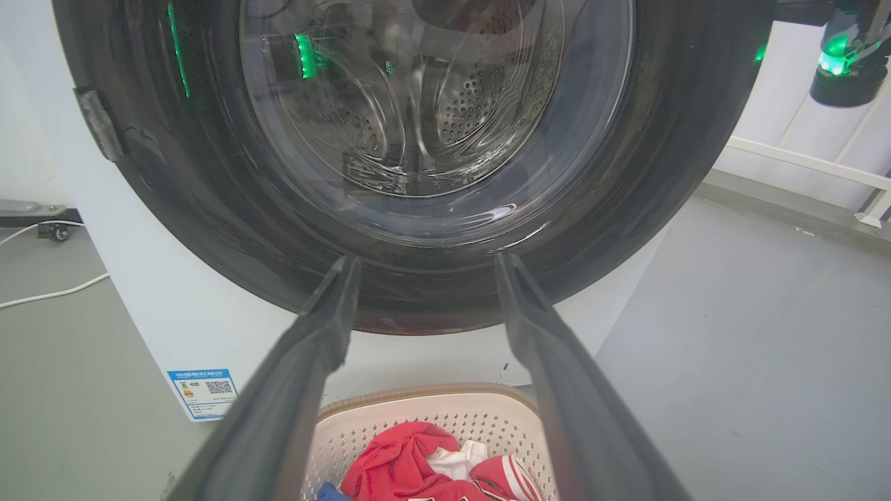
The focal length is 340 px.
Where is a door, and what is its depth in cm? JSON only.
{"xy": [209, 229], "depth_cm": 27.0}
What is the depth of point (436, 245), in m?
0.347
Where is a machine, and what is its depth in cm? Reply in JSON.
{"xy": [175, 306], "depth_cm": 34.5}
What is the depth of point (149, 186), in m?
0.240
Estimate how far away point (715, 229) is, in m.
1.191
